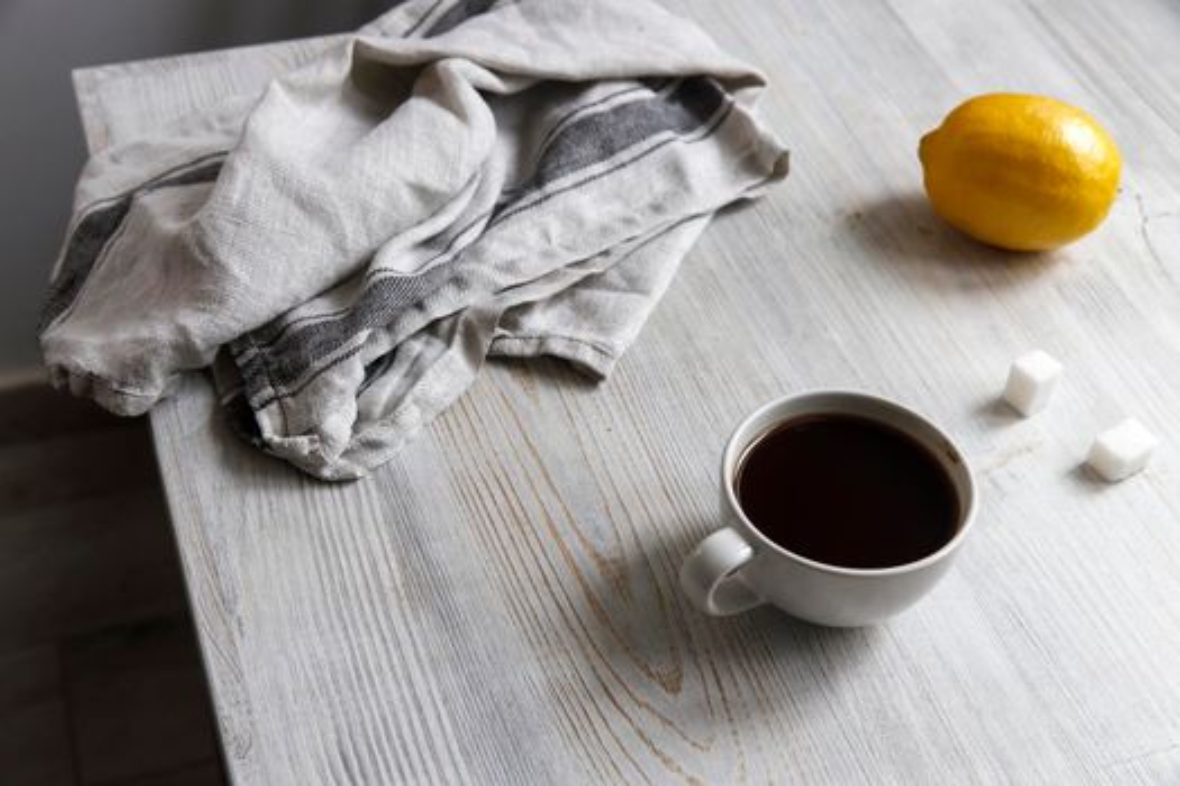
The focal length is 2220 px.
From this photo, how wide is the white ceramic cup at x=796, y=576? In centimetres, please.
8.5 centimetres.

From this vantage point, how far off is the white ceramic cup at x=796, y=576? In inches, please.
31.1 inches.

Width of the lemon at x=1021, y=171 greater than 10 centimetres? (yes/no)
No.

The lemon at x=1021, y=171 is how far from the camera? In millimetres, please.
936 millimetres.

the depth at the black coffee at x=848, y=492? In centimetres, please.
82.0 centimetres.

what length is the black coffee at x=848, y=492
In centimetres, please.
8.3 centimetres.

